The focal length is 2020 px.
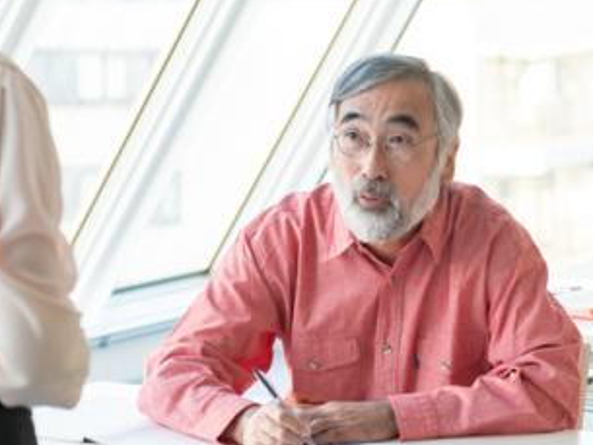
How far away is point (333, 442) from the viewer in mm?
3268

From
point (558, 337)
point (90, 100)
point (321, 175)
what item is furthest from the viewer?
point (321, 175)

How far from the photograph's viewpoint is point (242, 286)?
141 inches

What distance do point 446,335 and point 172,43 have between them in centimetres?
462

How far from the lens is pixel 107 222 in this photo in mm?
8073

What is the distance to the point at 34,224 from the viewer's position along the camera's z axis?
2.08 meters

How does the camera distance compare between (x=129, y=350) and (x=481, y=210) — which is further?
(x=129, y=350)

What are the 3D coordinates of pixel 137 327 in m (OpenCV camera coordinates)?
(-0.66, 0.44, 8.44)

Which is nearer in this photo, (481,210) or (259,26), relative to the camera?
(481,210)

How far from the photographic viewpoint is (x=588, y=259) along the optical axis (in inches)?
390

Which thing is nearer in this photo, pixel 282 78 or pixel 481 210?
pixel 481 210

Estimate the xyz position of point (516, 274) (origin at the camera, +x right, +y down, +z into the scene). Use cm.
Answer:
(38, 9, 347)

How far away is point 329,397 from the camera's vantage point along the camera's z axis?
11.6 ft

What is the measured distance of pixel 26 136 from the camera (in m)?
2.09

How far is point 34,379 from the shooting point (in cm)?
210

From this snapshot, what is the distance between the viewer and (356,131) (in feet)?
11.6

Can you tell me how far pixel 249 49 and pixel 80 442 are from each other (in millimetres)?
5277

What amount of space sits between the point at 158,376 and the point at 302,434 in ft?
1.20

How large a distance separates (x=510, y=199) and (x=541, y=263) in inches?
263

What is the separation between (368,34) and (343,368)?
568 cm

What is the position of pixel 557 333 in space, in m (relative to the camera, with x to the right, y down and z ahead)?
(0.45, 0.19, 3.45)

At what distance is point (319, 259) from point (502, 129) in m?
6.42

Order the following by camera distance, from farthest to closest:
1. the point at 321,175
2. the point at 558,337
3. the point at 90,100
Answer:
1. the point at 321,175
2. the point at 90,100
3. the point at 558,337
